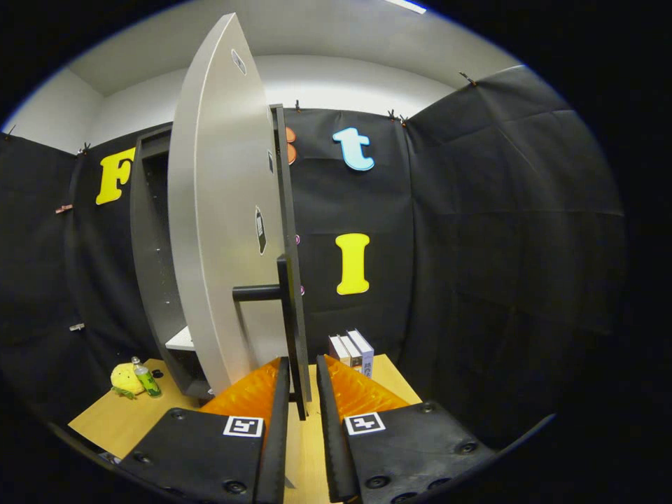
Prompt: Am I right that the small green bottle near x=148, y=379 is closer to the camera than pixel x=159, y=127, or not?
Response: yes

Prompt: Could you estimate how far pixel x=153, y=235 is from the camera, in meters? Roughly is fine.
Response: Pixel x=153, y=235 sits about 0.41 m away.

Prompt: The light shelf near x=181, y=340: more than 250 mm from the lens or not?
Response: yes

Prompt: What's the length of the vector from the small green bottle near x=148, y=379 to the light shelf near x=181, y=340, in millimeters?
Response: 330 mm or so.

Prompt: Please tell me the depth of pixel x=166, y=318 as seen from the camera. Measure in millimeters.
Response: Somewhere near 416 mm.

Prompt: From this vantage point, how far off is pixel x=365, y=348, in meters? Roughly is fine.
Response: That's 0.54 m.

